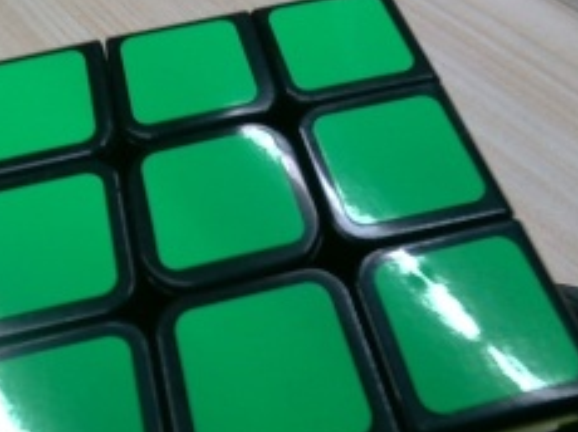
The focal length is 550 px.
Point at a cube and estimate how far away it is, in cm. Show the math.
Location: (219, 234)
Edge pixels: (138, 230), (303, 185)
Size in pixels = sqrt((303 - 138)**2 + (230 - 185)**2) = 171 px
Actual size ~ 1.6 cm
Distance = focal length * actual size / size in pixels = 550 * 1.6 / 171 = 5.1 cm
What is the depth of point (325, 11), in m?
0.063
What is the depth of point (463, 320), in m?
0.045
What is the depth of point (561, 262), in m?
0.112
